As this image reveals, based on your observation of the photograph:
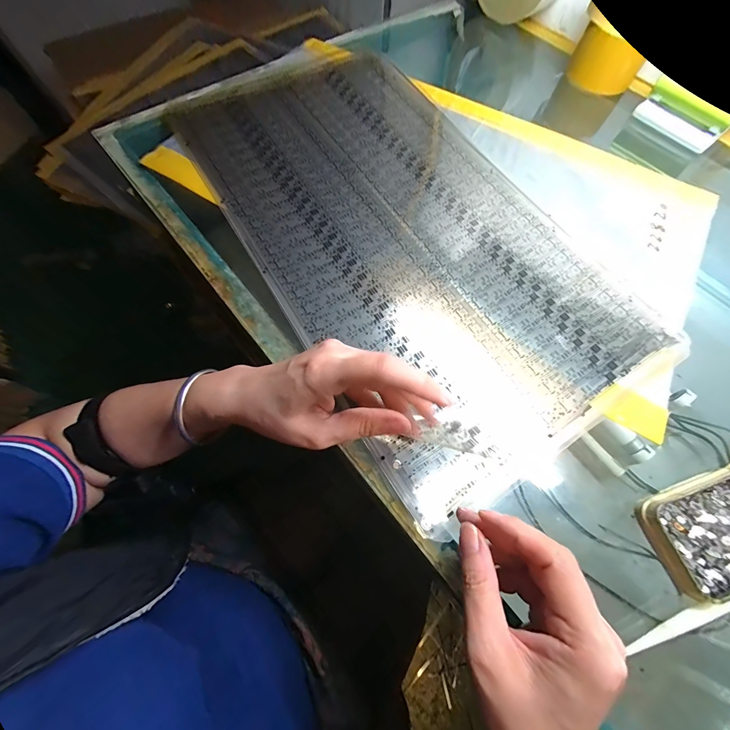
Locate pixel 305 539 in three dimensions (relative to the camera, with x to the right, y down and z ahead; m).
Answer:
(-0.105, 0.310, 0.547)

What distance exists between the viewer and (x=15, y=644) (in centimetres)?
14.9

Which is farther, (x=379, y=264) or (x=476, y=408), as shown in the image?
(x=379, y=264)

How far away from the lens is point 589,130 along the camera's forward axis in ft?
1.605

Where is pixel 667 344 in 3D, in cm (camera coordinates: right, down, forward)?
(26.7, -1.8, 27.3)

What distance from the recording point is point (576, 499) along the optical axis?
39.3cm

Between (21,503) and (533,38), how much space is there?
2.848 ft

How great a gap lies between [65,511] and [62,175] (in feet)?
2.578

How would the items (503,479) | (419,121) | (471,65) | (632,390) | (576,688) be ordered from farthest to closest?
(471,65)
(419,121)
(632,390)
(503,479)
(576,688)

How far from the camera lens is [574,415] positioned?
0.245 metres

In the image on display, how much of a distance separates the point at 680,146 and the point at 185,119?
0.624 meters

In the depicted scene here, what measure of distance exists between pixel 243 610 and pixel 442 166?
52.3 centimetres

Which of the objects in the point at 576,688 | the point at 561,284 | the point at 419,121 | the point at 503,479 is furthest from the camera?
the point at 419,121

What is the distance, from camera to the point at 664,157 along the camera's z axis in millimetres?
423

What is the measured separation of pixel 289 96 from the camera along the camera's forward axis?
0.387 meters

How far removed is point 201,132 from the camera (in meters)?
0.361

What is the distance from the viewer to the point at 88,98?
70.7cm

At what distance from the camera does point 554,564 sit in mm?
157

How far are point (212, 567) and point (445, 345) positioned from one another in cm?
34.1

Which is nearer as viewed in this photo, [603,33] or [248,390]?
[248,390]

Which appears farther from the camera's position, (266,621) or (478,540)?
(266,621)

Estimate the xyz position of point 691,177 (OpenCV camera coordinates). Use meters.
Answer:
(0.482, -0.276, 0.456)

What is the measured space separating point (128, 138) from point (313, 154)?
0.210 m
